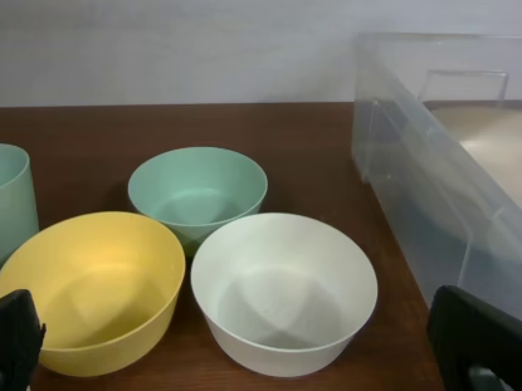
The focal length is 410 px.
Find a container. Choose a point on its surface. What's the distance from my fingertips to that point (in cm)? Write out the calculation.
Where the fingertips would meet: pixel (234, 310), depth ≈ 9.5 cm
Container: pixel (283, 283), depth ≈ 31.5 cm
Ahead = object depth − fingertip depth = 31.5 − 9.5 = 22.0 cm
Right of the fingertips ≈ 3.6 cm
Down from the fingertips ≈ 5.7 cm
Total distance = √(ahead² + right² + down²) = √(22.0² + 3.6² + 5.7²) = 23.0 cm
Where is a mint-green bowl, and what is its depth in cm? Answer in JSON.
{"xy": [200, 185], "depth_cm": 41.5}
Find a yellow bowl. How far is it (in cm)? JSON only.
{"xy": [99, 265], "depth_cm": 32.1}
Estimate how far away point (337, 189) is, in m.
0.43
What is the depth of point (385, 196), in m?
0.39
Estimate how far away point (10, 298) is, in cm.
8.6
